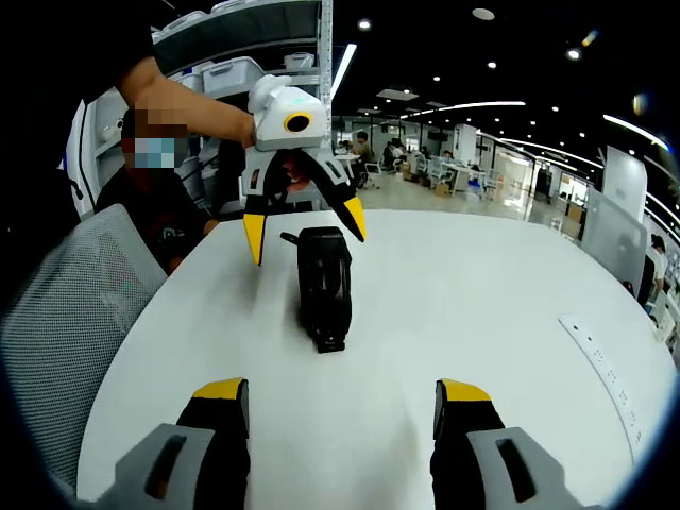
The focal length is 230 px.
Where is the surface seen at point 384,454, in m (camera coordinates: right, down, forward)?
(0.027, 0.122, 0.111)

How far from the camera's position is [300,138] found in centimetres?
20.5

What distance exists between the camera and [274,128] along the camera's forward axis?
184 millimetres

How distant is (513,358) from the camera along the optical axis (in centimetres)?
16.7

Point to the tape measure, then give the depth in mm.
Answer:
(323, 285), 181 mm

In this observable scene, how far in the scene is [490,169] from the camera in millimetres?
4001

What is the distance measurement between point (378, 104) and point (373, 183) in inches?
93.24

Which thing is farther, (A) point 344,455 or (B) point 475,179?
(B) point 475,179

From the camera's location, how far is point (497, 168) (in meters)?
4.028

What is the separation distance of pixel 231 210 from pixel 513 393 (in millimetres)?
1125

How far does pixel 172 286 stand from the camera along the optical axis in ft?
0.889

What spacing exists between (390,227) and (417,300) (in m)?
0.237

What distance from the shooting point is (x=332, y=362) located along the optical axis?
0.592 ft

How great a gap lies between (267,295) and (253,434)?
16.7 cm

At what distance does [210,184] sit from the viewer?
1056 millimetres

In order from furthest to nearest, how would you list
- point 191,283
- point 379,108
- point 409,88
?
point 379,108
point 409,88
point 191,283

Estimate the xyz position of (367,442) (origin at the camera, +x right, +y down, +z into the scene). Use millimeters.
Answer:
(16, 116, 120)

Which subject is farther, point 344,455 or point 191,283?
point 191,283
